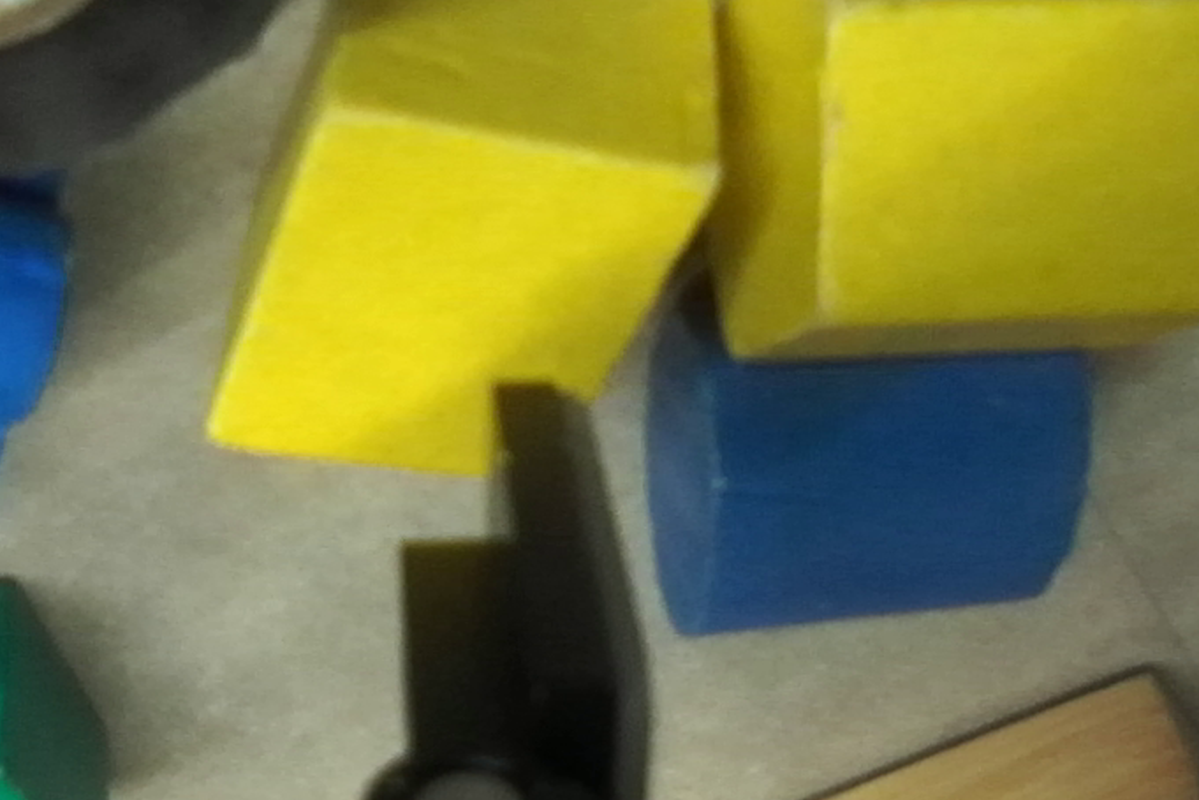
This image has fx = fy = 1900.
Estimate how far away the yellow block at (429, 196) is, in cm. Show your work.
Actual size: about 3.4 cm
Endpoints: (278, 158), (675, 259)
Apparent size = sqrt((675 - 278)^2 + (259 - 158)^2) = 410 px
Distance from the camera = focal length * actual size / apparent size = 1900 * 3.4 / 410 = 15.8 cm
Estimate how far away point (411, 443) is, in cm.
17.1
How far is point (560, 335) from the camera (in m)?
0.162
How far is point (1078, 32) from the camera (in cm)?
15.2
